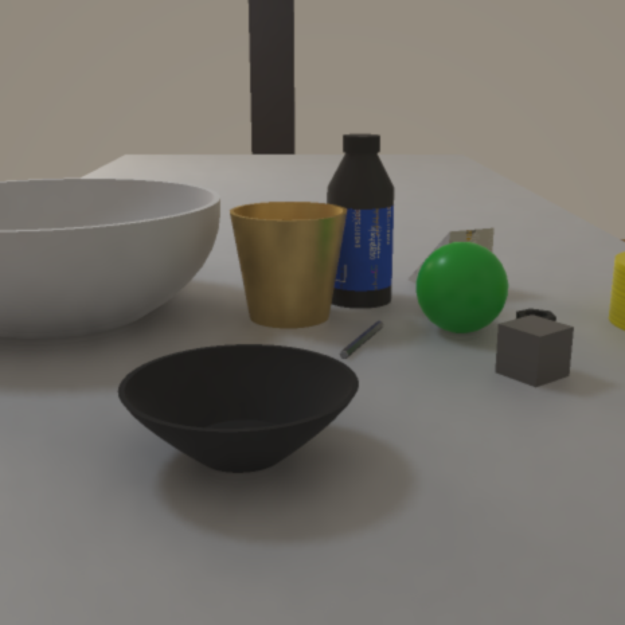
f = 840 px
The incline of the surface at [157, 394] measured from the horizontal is 48 degrees.
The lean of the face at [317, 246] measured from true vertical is 9 degrees.
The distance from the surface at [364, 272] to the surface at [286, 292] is 3 inches.
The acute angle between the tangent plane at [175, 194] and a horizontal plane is 87 degrees.
